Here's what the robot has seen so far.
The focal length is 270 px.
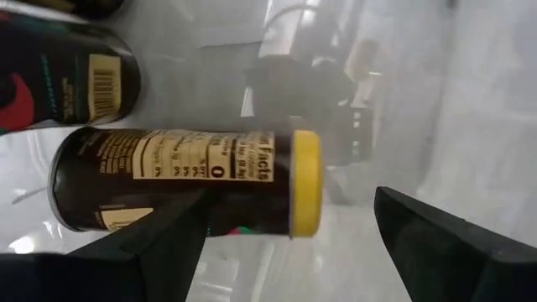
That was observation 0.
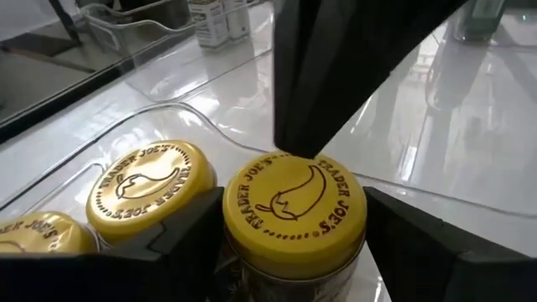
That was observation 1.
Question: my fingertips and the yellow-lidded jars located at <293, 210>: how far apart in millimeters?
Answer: 22 millimeters

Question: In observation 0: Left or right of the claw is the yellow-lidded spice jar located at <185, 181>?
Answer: Left

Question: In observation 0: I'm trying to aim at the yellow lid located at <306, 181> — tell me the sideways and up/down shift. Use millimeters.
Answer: Right by 4 millimeters and up by 8 millimeters

